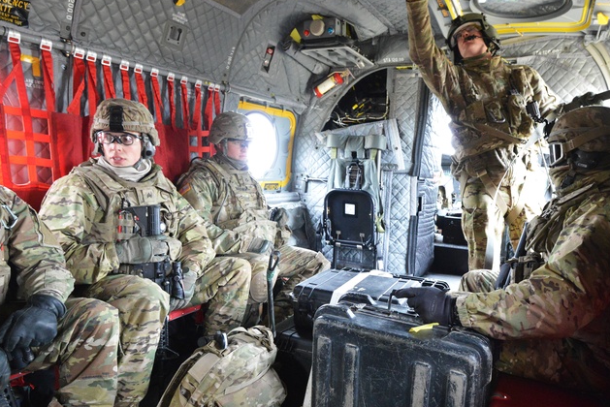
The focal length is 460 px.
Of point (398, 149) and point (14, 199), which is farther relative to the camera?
point (398, 149)

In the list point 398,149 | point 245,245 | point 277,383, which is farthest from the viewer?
point 398,149

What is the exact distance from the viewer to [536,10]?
13.7 ft

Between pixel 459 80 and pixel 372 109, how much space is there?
2.21m

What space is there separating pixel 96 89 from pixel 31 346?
2.12 metres

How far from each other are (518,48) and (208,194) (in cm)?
360

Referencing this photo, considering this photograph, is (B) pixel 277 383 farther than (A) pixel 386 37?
No

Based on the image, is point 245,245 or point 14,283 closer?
point 14,283

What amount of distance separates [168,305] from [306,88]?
3.91 m

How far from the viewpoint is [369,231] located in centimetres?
504

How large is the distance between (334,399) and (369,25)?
4485 millimetres

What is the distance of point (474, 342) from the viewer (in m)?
1.59

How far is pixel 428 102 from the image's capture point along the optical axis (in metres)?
5.32

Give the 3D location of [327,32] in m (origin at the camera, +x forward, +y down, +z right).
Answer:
(5.09, -1.84, 0.26)

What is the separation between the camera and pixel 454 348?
61.8 inches

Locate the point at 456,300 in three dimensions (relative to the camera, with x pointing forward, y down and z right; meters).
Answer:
(1.75, 0.39, 0.60)

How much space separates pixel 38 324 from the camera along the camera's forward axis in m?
2.13

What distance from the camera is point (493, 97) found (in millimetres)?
3477

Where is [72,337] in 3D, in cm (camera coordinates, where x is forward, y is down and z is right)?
(232, 67, -113)

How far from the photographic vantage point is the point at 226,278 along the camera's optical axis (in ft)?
11.0

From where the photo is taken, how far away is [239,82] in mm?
4969

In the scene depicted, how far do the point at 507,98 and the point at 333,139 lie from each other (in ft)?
7.88

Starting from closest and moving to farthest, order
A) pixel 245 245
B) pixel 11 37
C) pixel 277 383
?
pixel 277 383 → pixel 11 37 → pixel 245 245
